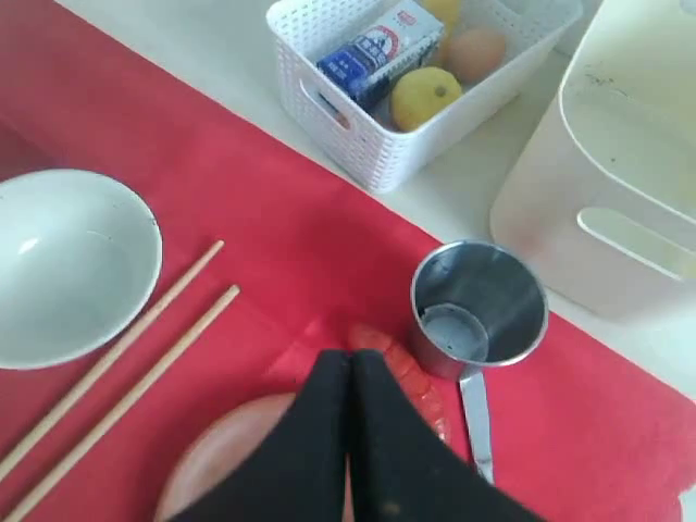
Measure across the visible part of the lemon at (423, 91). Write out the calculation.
Physical size ≈ 5.4 cm
Edge pixels: (391, 115), (450, 72)
Size in the image = sqrt((450 - 391)^2 + (115 - 72)^2) = 73 px
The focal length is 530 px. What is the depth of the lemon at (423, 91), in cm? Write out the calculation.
Distance from the camera = focal length * physical size / size in the image = 530 * 5.4 / 73 = 39.2 cm
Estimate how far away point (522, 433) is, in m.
0.349
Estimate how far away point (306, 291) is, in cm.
37.7
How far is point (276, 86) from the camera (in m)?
0.466
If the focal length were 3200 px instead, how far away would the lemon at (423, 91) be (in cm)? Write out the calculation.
Distance from the camera = focal length * physical size / size in the image = 3200 * 5.4 / 73 = 236.7 cm
